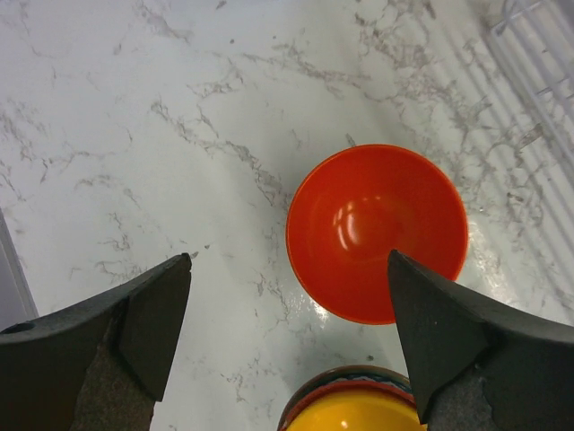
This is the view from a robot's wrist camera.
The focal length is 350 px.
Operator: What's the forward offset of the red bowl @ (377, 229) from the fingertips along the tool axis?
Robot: 7.2 cm
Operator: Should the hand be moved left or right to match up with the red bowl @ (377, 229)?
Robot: right
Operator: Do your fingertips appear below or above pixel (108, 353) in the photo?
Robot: above
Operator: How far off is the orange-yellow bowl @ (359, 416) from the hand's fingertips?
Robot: 13.8 cm
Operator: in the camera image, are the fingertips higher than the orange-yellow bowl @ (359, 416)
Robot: yes
